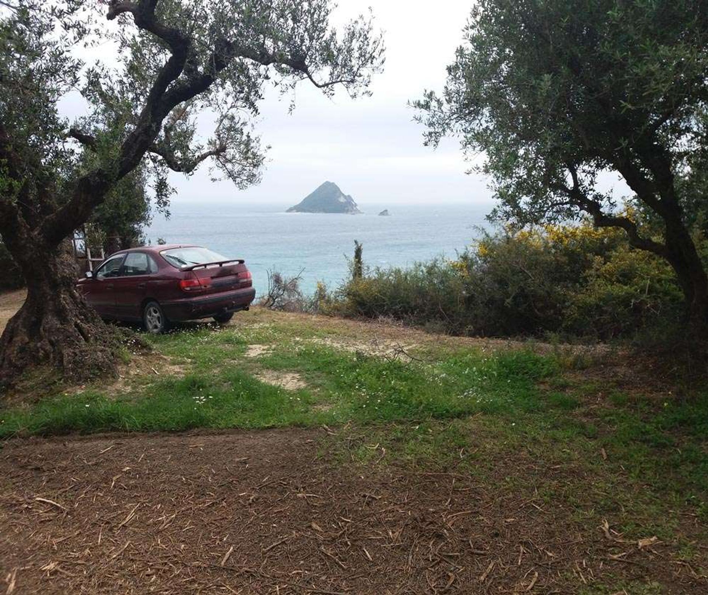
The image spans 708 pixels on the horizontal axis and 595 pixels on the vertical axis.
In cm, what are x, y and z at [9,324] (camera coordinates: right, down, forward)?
(-424, 33, 708)

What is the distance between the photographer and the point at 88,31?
268 inches

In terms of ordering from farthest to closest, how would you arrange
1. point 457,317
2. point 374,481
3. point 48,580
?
point 457,317 → point 374,481 → point 48,580

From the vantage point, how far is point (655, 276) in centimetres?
926

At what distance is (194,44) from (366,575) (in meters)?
5.90

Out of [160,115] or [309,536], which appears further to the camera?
[160,115]

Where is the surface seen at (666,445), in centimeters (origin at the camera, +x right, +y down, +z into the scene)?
(242, 115, 447)

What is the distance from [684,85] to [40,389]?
6.71m

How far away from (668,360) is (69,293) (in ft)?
23.1

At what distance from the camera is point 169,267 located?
34.4ft

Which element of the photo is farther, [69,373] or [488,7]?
[69,373]

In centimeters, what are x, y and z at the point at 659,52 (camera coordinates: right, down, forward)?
(194, -156, 367)

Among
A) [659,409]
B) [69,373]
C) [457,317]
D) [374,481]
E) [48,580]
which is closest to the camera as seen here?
[48,580]

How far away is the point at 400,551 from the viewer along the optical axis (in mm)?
3467

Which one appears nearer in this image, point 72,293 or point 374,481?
point 374,481

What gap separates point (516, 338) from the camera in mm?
10875

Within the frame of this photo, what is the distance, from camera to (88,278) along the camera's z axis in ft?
39.3

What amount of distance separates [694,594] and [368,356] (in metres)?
4.70

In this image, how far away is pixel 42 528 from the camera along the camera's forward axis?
150 inches

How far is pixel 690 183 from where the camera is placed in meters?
5.69

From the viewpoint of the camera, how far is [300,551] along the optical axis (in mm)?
3506

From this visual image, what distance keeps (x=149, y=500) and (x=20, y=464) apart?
4.58 feet

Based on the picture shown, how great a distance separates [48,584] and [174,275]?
746 centimetres
